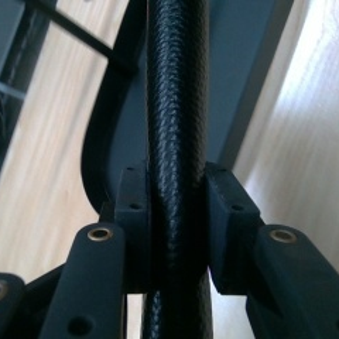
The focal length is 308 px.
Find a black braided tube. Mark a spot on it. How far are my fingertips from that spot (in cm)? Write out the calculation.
Where the fingertips would meet: at (170, 190), depth: about 11.4 cm
Black braided tube: at (177, 85), depth: about 9.4 cm
Ahead = object depth - fingertip depth = 9.4 - 11.4 = -2.0 cm
Right of the fingertips: about 0.1 cm
Down from the fingertips: about -3.3 cm
Straight-line distance = sqrt(ahead^2 + right^2 + down^2) = sqrt((-2.0)^2 + 0.1^2 + (-3.3)^2) = 3.9 cm
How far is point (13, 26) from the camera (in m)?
1.423
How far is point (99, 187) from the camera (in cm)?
31.0
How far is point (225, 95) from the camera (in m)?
0.252
